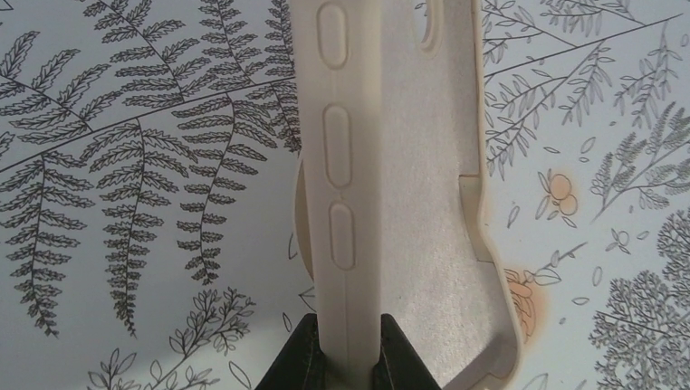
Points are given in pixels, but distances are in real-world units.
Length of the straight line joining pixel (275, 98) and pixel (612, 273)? 14.3 centimetres
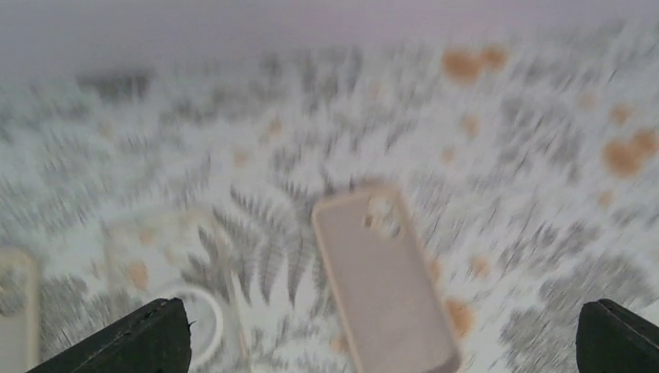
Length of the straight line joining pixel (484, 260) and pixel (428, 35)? 22.1 centimetres
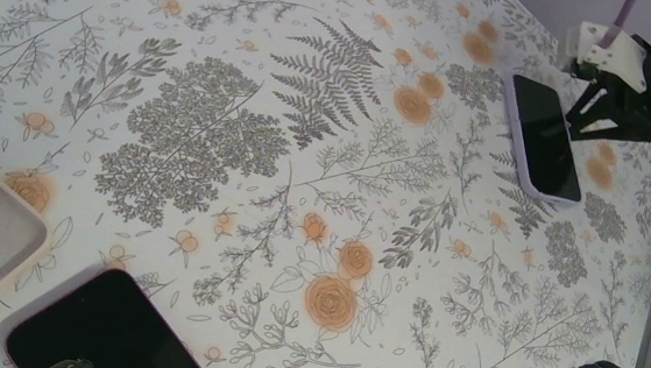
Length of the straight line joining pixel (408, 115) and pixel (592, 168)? 24.8 centimetres
